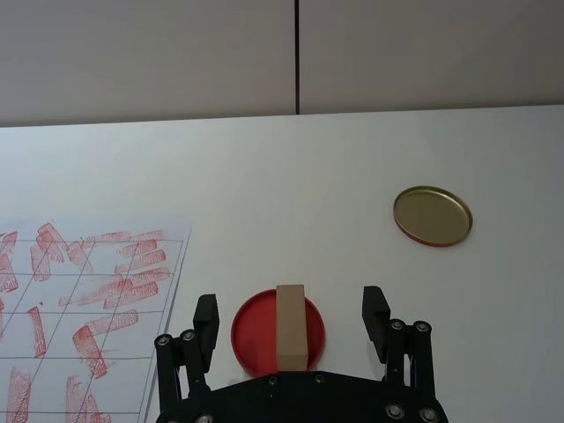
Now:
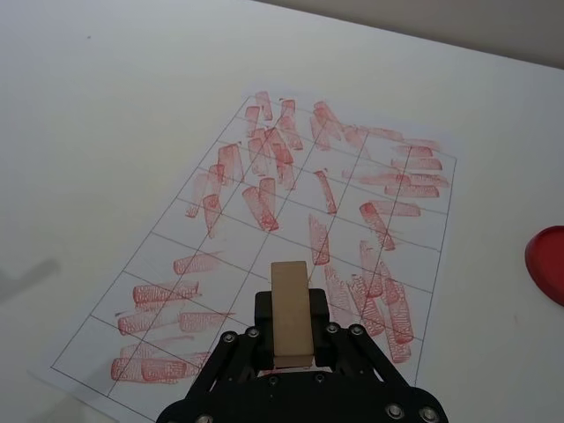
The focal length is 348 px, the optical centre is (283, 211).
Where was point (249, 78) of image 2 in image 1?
out of view
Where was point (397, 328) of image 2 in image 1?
out of view
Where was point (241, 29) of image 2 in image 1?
out of view
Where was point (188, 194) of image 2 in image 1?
out of view
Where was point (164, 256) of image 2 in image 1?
out of view
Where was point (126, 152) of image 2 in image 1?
out of view
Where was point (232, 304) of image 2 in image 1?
out of view
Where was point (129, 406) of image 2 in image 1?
out of view
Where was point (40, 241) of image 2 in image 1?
out of view
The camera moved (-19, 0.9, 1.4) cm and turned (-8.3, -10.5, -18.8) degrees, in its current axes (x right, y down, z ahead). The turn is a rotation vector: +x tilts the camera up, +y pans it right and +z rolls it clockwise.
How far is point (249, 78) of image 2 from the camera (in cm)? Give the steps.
In image 1: out of view, so can't triangulate
Depth by eye ~ 35.8 cm
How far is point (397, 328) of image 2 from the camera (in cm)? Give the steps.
In image 1: out of view, so can't triangulate
Depth by eye ~ 24.8 cm
